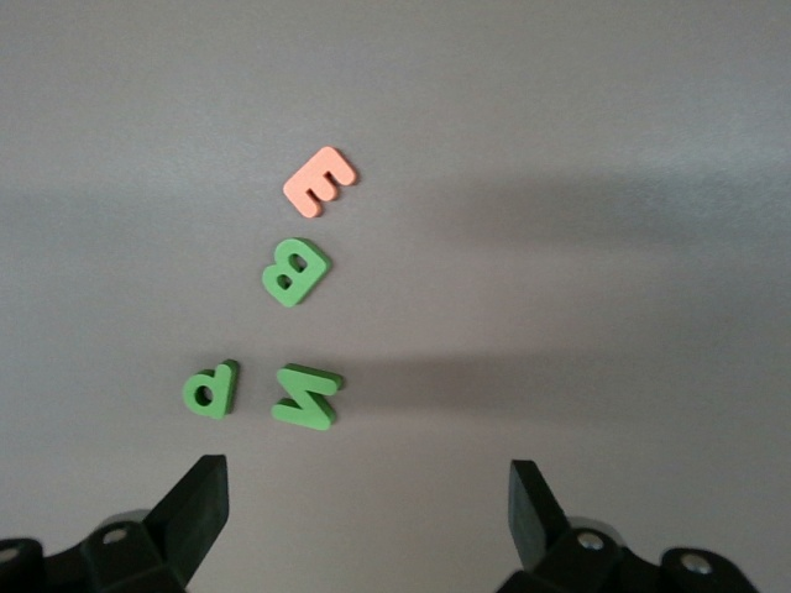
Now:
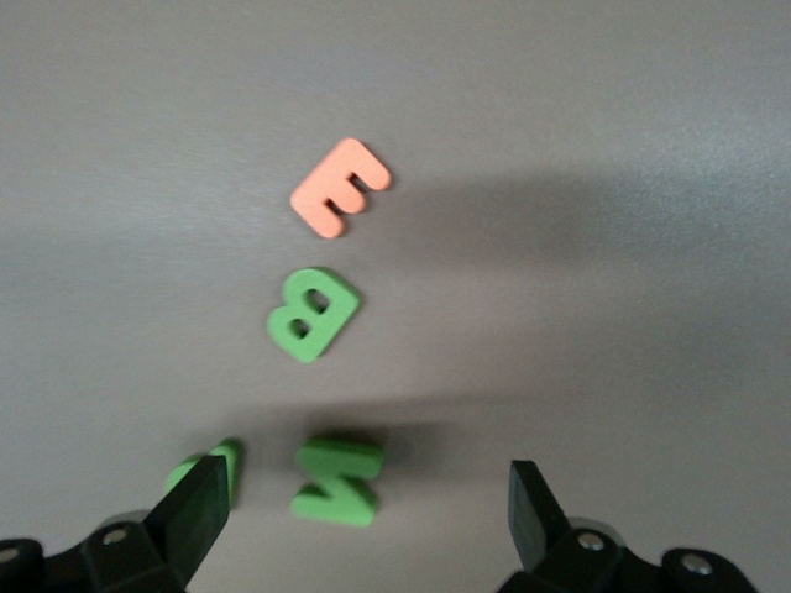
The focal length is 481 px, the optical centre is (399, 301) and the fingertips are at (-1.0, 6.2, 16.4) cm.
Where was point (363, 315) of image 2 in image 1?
[332, 276]
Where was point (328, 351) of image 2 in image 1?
[304, 300]
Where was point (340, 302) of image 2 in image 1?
[314, 264]
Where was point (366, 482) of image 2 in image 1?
[327, 398]
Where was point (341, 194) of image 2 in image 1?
[319, 186]
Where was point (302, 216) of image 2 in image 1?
[290, 200]
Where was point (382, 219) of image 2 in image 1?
[349, 206]
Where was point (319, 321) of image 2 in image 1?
[298, 278]
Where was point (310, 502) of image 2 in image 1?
[286, 410]
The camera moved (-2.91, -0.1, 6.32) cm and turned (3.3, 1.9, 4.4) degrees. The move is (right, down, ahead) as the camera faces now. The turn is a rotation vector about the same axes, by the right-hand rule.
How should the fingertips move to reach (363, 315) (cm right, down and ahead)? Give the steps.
Match in image 1: (332, 276)
Lens distortion: small
Corrected for the turn = (332, 276) rotated by (-3.3, -1.9, -4.4) degrees = (315, 309)
Disparity in x = 315 - 363 = -48 px
Pixels from centre = 315 - 399 = -84 px
Depth = (focal length * move right - pixels from centre * move ahead) / disparity = (481 * (-2.91) - (-84) * 6.32) / (-48) = (-1399.71 - (-530.88)) / (-48) = -868.83 / (-48) = 18.1 cm
Right of the camera = (x - centre x) * depth / focal length = (363 - 399) * 18.1 / 481 = -1.4 cm
Down from the camera = (y - centre y) * depth / focal length = (315 - 301) * 18.1 / 481 = 0.5 cm
Offset = (right, down, depth) - fingertips = (-1.4, 0.5, 18.1) - (-1.0, 6.2, 16.4) = (-0.4, -5.7, 1.7) cm
Is that point where the fingertips would close? no
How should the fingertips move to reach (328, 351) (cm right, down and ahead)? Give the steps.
Match in image 1: (304, 300)
Lens distortion: small
Corrected for the turn = (304, 300) rotated by (-3.3, -1.9, -4.4) degrees = (288, 336)
Disparity in x = 288 - 328 = -40 px
Pixels from centre = 288 - 399 = -111 px
Depth = (focal length * move right - pixels from centre * move ahead) / disparity = (481 * (-2.91) - (-111) * 6.32) / (-40) = (-1399.71 - (-701.52)) / (-40) = -698.19 / (-40) = 17.5 cm
Right of the camera = (x - centre x) * depth / focal length = (328 - 399) * 17.5 / 481 = -2.6 cm
Down from the camera = (y - centre y) * depth / focal length = (351 - 301) * 17.5 / 481 = 1.8 cm
Offset = (right, down, depth) - fingertips = (-2.6, 1.8, 17.5) - (-1.0, 6.2, 16.4) = (-1.6, -4.4, 1.1) cm
Is that point where the fingertips would close? no
